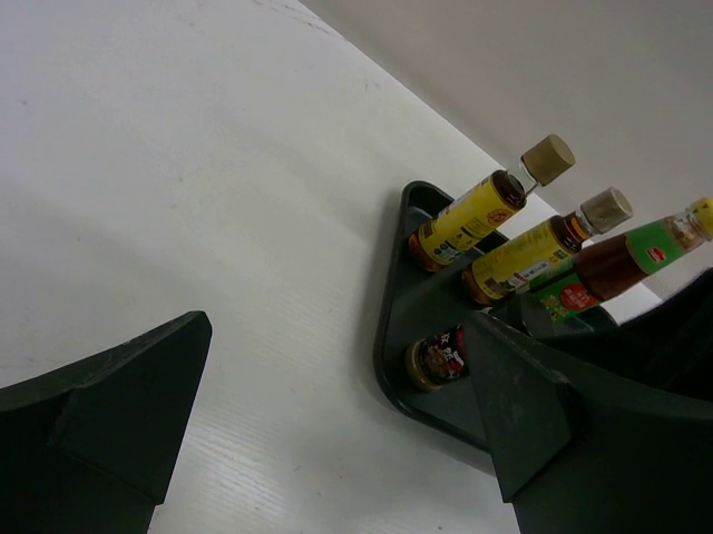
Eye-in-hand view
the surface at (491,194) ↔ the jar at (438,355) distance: 131 millimetres
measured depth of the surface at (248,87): 388 millimetres
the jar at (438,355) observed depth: 310 millimetres
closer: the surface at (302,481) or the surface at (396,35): the surface at (302,481)
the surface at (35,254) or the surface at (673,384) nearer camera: the surface at (673,384)
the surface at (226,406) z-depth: 247 millimetres
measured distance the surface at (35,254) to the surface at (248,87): 237 millimetres
